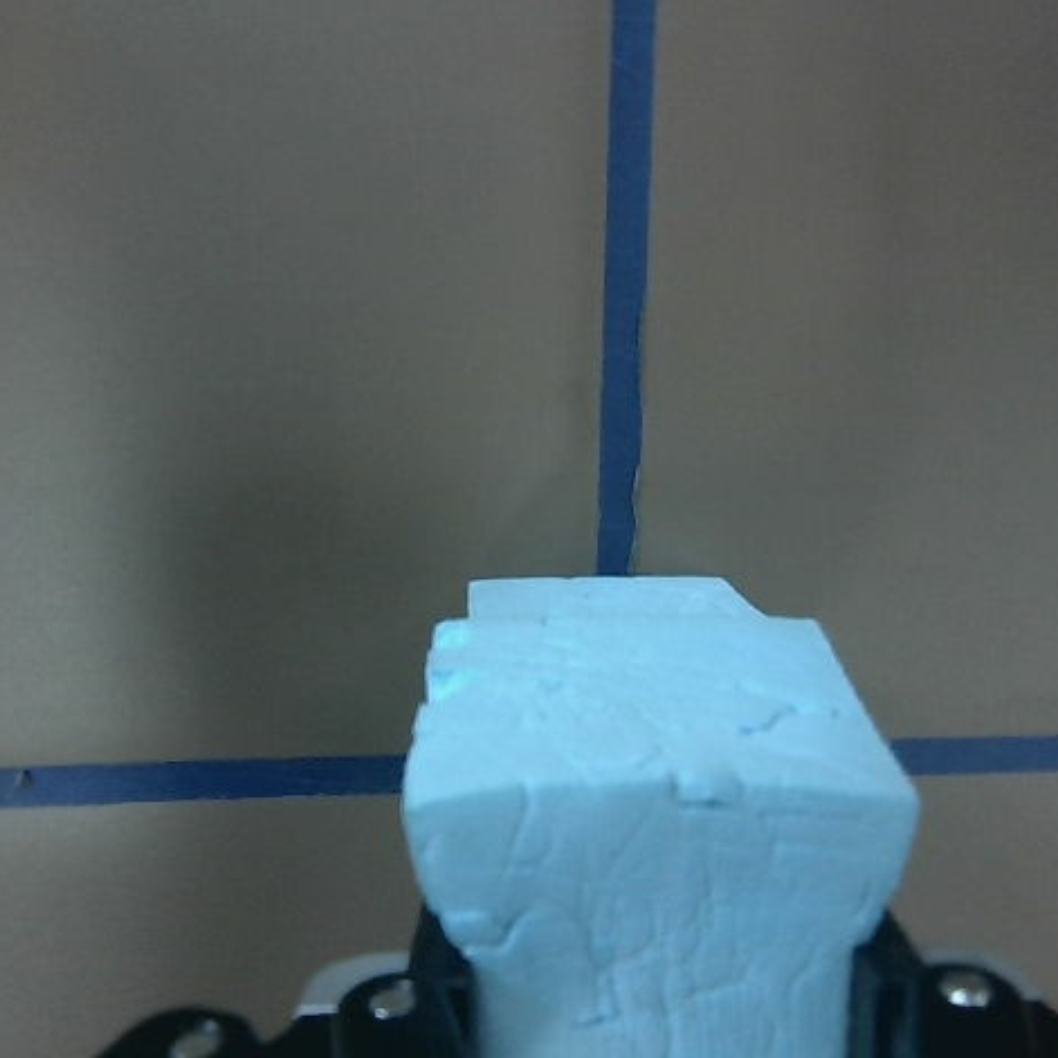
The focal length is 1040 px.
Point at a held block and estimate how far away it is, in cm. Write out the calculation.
Position in the image: (654, 814)
Edge pixels: (403, 817), (917, 817)
Span in pixels = 917 - 403 = 514 px
True span: about 6.2 cm
Distance from the camera = focal length * true span / span in pixels = 1040 * 6.2 / 514 = 12.5 cm
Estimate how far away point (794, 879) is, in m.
0.13
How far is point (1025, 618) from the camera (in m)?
0.26
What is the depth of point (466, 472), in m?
0.24
